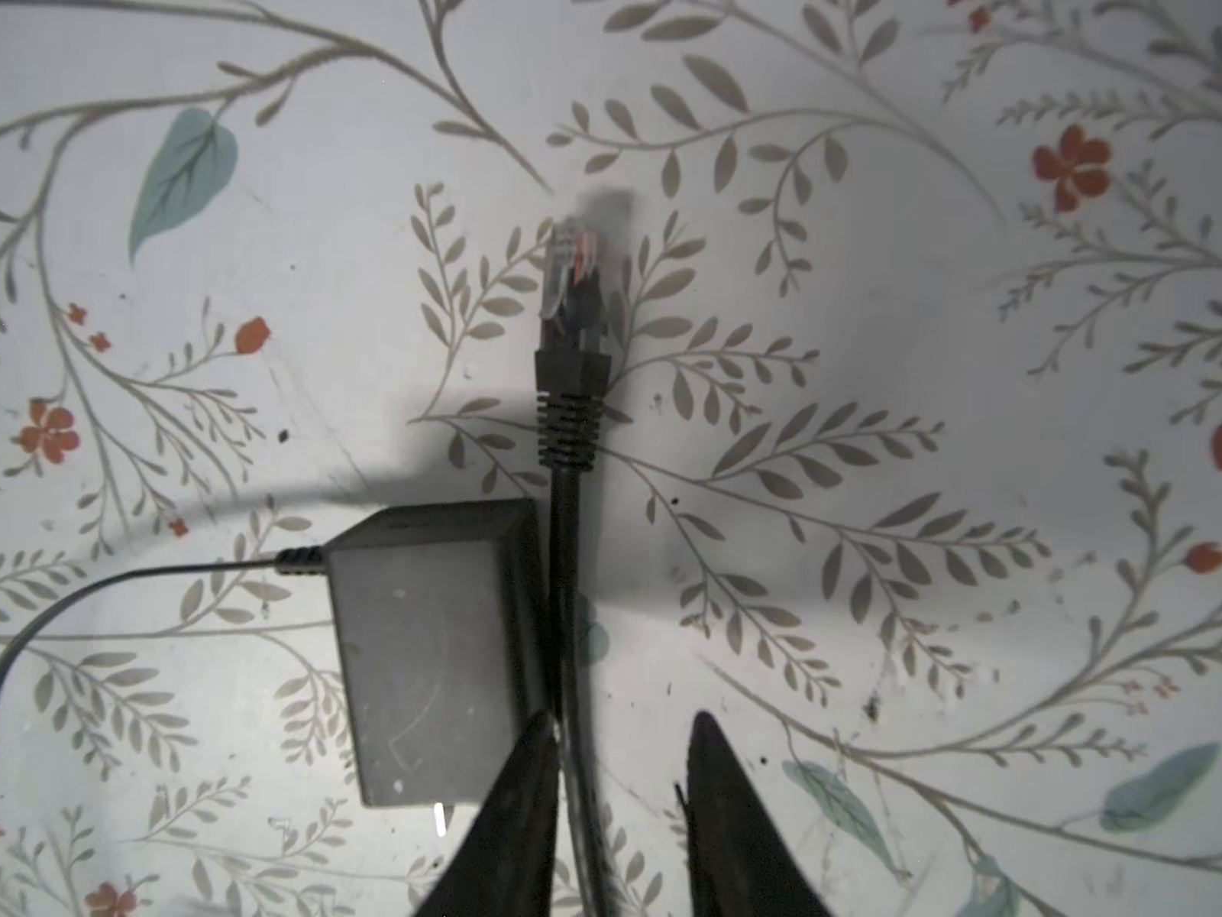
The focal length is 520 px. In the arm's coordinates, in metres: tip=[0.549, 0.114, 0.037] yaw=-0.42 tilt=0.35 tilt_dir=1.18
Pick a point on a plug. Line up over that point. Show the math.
Plug: at (573, 273)
Where the gripper would land: (619, 666)
Offset right in the image ≈ -0.009 m
Offset up in the image ≈ 0.081 m
Image right, in the arm's axes = (cos(yaw), sin(yaw)) = (cos(-0.42), sin(-0.42)) = (0.913, -0.408)
Image up, in the arm's axes = (-sin(yaw), cos(yaw)) = (0.408, 0.913)
Move = offset right × image right + offset up × image up = -0.009 × (0.913, -0.408) + 0.081 × (0.408, 0.913) = (0.025, 0.078) m
New position = tip + move = (0.549, 0.114) + (0.025, 0.078) = (0.574, 0.192) m
Distance to move = √(0.025² + 0.078²) = 0.082 m
Lined up already (within 0.02 m)? 0.082 ≥ 0.02, so no
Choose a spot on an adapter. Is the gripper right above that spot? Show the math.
Adapter: at (432, 650)
Where the gripper would land: (619, 666)
Offset right in the image ≈ -0.033 m
Offset up in the image ≈ 0.016 m
Image right, in the arm's axes = (cos(yaw), sin(yaw)) = (cos(-0.42), sin(-0.42)) = (0.913, -0.408)
Image up, in the arm's axes = (-sin(yaw), cos(yaw)) = (0.408, 0.913)
Move = offset right × image right + offset up × image up = -0.033 × (0.913, -0.408) + 0.016 × (0.408, 0.913) = (-0.024, 0.028) m
New position = tip + move = (0.549, 0.114) + (-0.024, 0.028) = (0.525, 0.142) m
Distance to move = √((-0.024)² + 0.028²) = 0.037 m
Lined up (within 0.02 m)? 0.037 ≥ 0.02, so no
